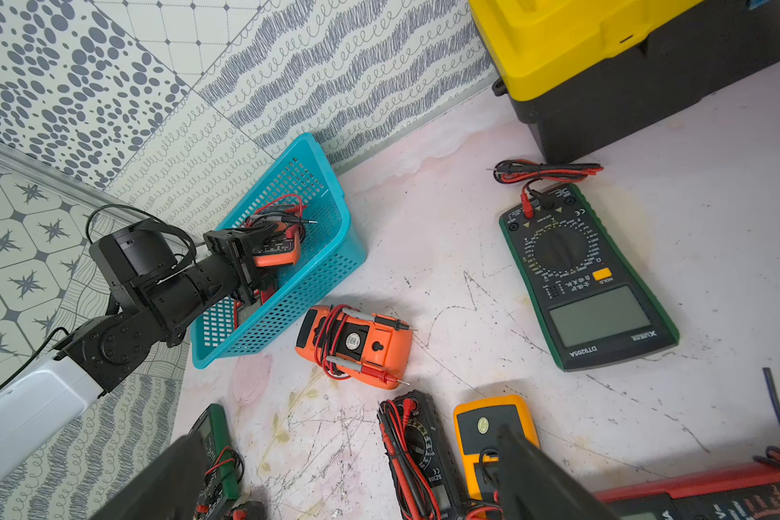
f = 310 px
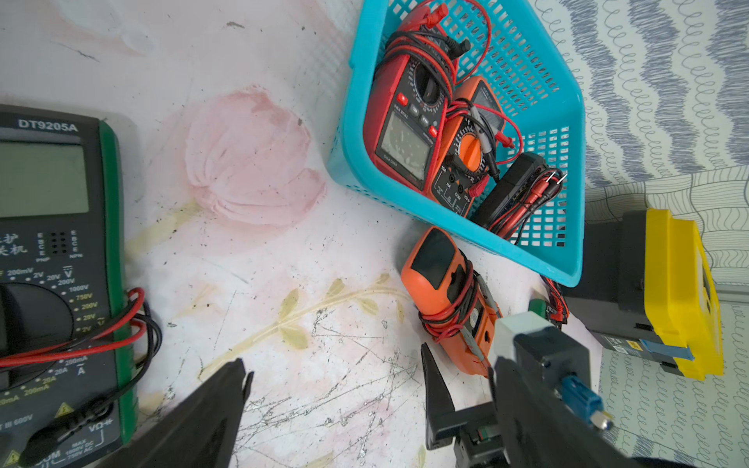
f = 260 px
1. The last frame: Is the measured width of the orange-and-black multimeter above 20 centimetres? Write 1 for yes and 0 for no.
0
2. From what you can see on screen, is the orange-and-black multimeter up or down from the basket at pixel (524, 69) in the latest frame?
down
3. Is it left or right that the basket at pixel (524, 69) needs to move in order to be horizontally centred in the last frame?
left
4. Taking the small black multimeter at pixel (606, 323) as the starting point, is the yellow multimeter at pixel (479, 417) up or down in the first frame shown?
down
